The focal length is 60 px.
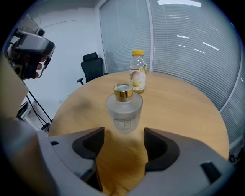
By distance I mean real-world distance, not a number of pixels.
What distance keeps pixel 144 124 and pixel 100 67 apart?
58.58 inches

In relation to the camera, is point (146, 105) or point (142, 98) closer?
point (146, 105)

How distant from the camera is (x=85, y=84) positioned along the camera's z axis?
16.84 inches

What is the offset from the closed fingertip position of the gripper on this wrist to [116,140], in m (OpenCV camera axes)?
(-0.008, 0.038, 0.003)

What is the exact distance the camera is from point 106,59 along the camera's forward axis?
1.162 meters

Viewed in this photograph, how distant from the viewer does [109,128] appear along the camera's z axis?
0.436ft

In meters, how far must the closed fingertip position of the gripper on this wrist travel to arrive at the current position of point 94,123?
0.085

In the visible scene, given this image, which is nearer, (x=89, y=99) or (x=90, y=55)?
(x=89, y=99)

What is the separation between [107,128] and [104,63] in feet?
4.983

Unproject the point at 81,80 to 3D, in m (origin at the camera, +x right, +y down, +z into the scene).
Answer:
(-0.852, -0.372, 0.993)

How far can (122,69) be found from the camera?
3.365 ft

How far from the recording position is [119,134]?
0.396 ft

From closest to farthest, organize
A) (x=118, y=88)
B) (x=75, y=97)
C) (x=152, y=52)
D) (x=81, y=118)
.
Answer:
1. (x=118, y=88)
2. (x=81, y=118)
3. (x=75, y=97)
4. (x=152, y=52)

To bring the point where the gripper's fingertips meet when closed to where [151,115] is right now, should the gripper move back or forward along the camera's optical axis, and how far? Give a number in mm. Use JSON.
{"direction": "forward", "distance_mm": 47}

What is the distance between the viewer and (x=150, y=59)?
60.7 centimetres

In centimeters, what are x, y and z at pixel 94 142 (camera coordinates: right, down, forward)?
(-3.8, 5.7, 6.1)

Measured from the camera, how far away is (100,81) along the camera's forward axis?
1.463ft

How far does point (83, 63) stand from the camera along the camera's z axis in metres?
1.050

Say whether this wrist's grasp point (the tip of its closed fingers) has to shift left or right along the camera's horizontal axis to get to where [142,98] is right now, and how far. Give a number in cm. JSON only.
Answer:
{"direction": "right", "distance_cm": 8.5}

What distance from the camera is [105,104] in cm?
20.8

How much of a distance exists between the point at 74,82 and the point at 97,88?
134.9 cm

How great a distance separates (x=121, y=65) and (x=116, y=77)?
2.094 feet

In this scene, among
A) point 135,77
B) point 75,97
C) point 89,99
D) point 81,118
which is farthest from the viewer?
point 75,97

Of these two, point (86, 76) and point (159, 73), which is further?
point (86, 76)

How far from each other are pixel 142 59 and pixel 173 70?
62.2 centimetres

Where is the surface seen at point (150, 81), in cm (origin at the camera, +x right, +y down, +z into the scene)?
(19.3, -12.4, 36.8)

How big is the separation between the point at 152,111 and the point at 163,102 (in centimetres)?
7.2
